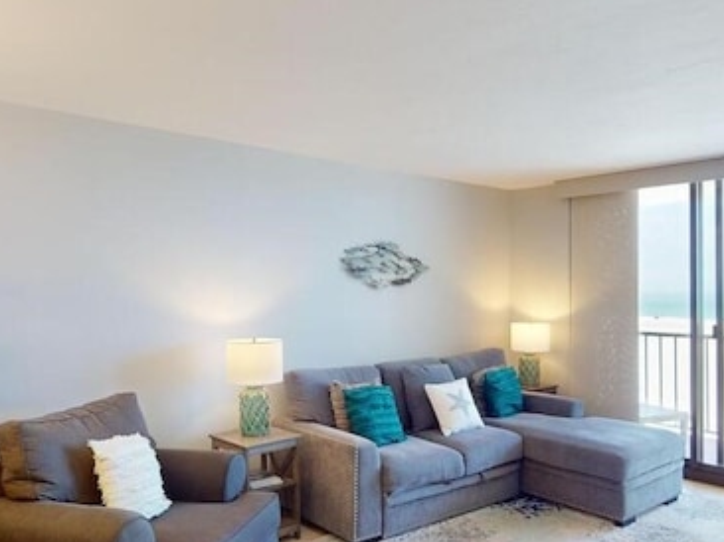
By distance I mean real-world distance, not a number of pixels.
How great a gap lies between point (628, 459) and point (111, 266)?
10.6ft

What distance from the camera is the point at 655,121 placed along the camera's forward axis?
3505 mm

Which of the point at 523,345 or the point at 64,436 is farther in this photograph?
the point at 523,345

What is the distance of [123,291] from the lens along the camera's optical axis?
329 centimetres

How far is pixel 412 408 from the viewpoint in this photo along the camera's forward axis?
426cm

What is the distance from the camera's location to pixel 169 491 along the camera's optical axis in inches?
108

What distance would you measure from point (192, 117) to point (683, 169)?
354cm

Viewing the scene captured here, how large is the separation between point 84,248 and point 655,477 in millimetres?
3757

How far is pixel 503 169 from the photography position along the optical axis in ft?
15.7

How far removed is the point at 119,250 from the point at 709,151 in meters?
3.89

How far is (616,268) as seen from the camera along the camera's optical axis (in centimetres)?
499

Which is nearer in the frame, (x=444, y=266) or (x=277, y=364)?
(x=277, y=364)

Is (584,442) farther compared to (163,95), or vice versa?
(584,442)

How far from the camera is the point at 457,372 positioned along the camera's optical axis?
15.5ft

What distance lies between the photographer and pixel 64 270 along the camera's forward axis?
307cm

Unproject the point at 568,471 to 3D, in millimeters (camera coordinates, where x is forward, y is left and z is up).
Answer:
(3898, -1322, -1298)

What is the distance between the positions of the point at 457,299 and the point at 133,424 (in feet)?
10.6

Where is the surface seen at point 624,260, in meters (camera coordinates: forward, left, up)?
(4.95, -2.10, 0.08)

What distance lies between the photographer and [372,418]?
3741mm

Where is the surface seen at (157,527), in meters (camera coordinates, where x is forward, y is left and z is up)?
(2.34, 0.83, -1.04)

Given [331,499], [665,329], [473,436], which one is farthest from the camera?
[665,329]

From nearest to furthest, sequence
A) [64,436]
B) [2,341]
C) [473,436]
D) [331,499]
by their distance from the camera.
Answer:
[64,436] < [2,341] < [331,499] < [473,436]

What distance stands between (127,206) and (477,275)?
323 centimetres
